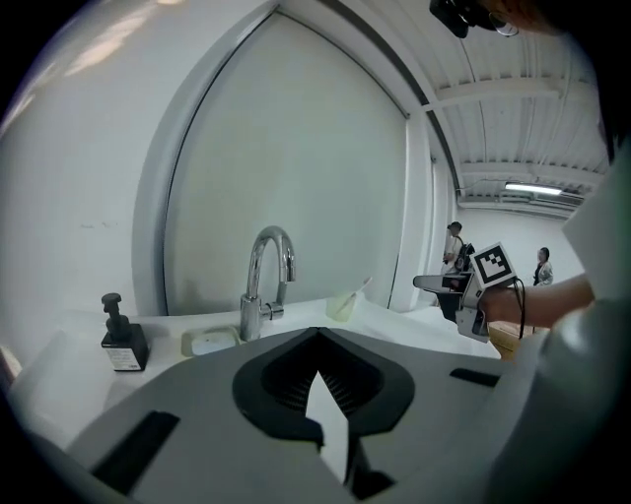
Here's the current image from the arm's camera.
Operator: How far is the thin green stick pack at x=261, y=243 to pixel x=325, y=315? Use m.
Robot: I can't find the thin green stick pack in this picture.
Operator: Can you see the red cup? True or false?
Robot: False
Operator: Where in the image do you see the cup, and how far from the camera (in m)?
Robot: x=342, y=306, 0.488m
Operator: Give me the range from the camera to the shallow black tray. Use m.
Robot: This image doesn't seem to have a shallow black tray in it.
Operator: What is the depth value of pixel x=256, y=180? Use m.
Robot: 0.455m
Operator: how far pixel x=268, y=298 from pixel x=194, y=149
Use m.
Robot: 0.561m
